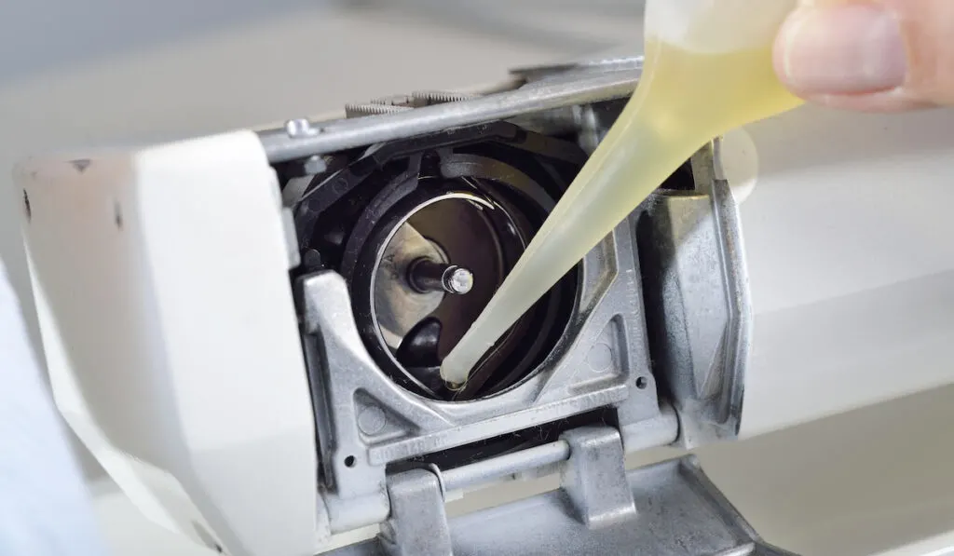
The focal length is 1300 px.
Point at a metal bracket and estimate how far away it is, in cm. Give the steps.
Position in the image: (597, 477)
Opposite edges: (586, 427), (607, 524)
Apparent size = sqrt((607 - 586)^2 + (524 - 427)^2) = 99 px
Actual size ≈ 1.6 cm
Depth = focal length * actual size / apparent size = 1300 * 1.6 / 99 = 21.0 cm
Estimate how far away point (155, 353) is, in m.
0.17
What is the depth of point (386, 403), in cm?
19.4
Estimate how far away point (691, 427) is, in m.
0.21
